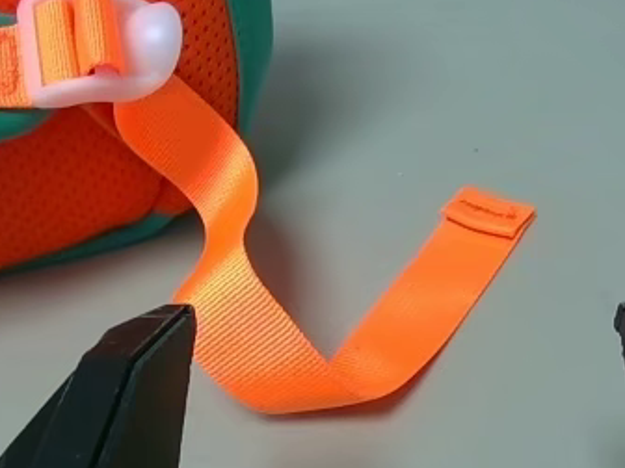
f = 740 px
Could you check which is nearer to the camera, the point at 465,307 or the point at 246,99? -> Pretty sure it's the point at 465,307.
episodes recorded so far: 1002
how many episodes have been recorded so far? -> 1002 episodes have been recorded so far.
What's the camera's distance to the point at 216,238? -> The depth is 19.2 centimeters.
What depth would a depth sensor at the camera report for the loose orange strap seen at 378,325? -> Approximately 20.2 centimeters.
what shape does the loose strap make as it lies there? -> it makes a wavy curve that bends up at the end, a bit like a loose v.
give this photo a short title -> bright webbing on a grey surface
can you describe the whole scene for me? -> an orange and teal fabric item with a pale plastic buckle sits in the upper left, and a long orange strap trails from it across a plain grey surface. the strap curves down, then turns up to a folded end with a small dark mark on it. a black gripper finger pokes in at the lower left, and a bit of something dark shows at the right edge.
